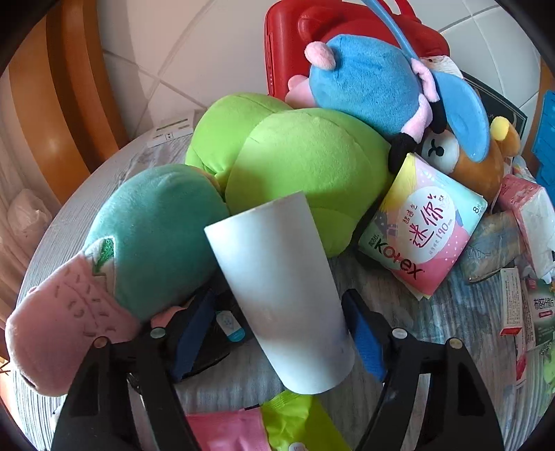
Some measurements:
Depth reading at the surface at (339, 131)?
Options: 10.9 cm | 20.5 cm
10.9 cm
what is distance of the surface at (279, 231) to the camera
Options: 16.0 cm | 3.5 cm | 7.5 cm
7.5 cm
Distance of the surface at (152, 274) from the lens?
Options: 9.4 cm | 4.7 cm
9.4 cm
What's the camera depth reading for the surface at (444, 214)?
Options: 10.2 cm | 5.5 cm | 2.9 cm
10.2 cm
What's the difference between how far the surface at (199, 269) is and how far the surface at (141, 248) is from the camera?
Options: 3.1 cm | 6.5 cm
3.1 cm
